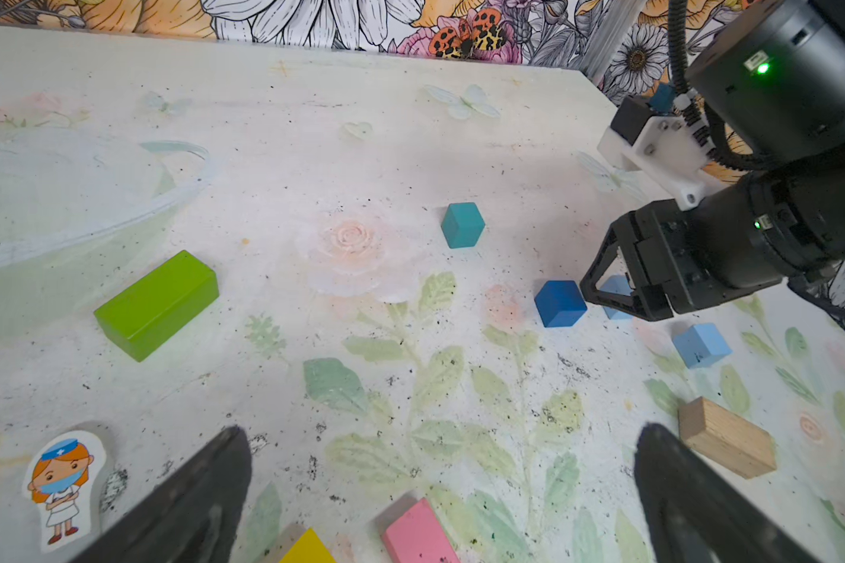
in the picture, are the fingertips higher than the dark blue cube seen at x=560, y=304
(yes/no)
no
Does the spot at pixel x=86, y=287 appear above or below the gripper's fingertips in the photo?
above
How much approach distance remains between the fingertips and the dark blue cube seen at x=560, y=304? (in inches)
8.8
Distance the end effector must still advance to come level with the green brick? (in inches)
5.9
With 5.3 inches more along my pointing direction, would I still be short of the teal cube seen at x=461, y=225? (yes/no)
yes
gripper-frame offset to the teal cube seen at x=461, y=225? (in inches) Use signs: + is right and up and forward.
[0.7, -3.3, 10.8]
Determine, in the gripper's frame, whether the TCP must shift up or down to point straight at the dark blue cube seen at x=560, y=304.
down
